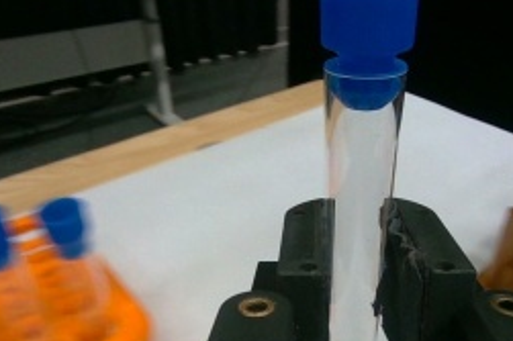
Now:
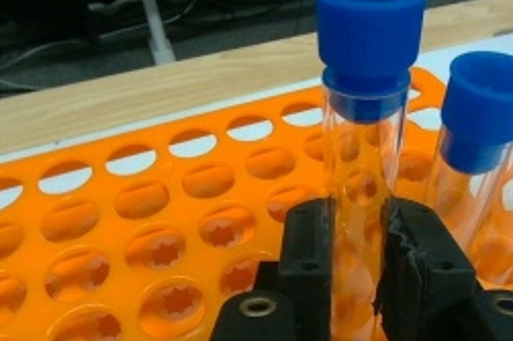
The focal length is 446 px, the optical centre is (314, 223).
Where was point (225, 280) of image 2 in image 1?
out of view
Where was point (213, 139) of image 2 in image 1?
out of view
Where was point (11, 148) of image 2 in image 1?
out of view
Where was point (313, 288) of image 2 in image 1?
on the gripper
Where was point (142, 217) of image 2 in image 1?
out of view
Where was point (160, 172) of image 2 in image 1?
out of view
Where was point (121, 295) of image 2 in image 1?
out of view
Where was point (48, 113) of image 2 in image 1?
out of view
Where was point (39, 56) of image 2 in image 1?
out of view
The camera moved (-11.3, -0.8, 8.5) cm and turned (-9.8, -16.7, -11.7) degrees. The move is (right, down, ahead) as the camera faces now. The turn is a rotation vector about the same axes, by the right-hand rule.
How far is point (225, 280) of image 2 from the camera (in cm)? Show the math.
Match in image 1: out of view, so can't triangulate
Depth by eye ≈ 12.8 cm
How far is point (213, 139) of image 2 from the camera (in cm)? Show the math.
Match in image 1: out of view, so can't triangulate
Depth by eye ≈ 17.2 cm
